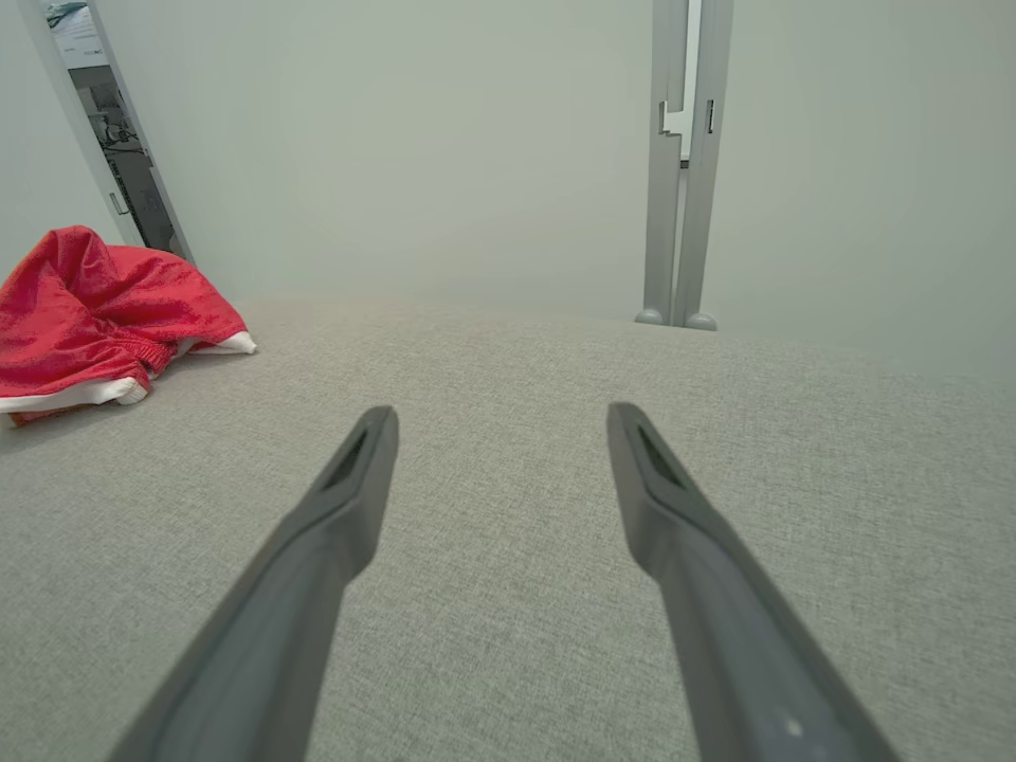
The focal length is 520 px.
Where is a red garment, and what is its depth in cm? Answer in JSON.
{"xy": [104, 308], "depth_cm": 42.0}
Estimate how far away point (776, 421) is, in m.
0.29
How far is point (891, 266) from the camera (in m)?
0.58
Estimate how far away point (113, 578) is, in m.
0.26
